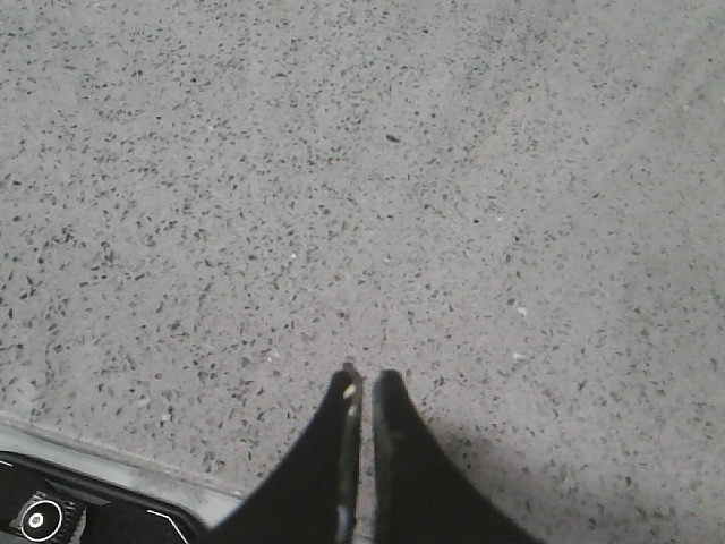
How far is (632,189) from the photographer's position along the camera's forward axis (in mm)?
271

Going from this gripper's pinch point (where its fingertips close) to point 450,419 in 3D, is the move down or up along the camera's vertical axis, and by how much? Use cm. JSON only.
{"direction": "down", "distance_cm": 2.7}

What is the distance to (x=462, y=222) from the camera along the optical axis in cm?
24.6

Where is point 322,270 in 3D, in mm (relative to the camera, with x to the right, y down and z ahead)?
(-18, 4, 223)

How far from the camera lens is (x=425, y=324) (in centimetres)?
22.1

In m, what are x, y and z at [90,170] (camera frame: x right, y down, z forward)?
(-0.111, -0.036, 0.224)

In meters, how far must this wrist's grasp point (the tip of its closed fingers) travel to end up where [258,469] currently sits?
0.088

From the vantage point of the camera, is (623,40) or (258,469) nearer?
(258,469)

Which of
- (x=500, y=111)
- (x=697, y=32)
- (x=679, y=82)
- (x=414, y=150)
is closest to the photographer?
(x=414, y=150)

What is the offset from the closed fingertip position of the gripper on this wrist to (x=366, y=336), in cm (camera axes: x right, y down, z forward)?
(-0.1, -0.3, 9.7)

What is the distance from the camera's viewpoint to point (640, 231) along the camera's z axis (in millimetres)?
261

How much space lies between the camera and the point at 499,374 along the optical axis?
21.7 cm

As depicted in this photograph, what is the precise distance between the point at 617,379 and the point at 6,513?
0.718ft

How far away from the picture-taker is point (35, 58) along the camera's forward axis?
0.793ft

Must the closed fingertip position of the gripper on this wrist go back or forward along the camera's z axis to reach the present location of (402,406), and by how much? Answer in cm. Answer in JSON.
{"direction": "back", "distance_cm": 2.1}

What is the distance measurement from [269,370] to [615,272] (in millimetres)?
157

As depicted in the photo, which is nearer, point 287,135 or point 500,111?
point 287,135

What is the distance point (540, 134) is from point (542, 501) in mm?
170

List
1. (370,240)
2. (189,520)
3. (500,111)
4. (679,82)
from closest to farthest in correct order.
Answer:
1. (189,520)
2. (370,240)
3. (500,111)
4. (679,82)

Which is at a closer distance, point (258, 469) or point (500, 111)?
point (258, 469)

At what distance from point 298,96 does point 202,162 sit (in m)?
0.057

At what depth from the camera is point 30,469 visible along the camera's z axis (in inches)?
6.94

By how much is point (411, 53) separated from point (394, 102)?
0.116 feet

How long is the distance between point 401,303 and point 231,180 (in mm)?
88

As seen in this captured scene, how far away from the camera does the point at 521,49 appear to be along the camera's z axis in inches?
11.90

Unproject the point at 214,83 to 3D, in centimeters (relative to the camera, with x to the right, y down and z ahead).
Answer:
(-6.9, -8.1, 25.4)

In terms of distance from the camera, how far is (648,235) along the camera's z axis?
0.261 metres
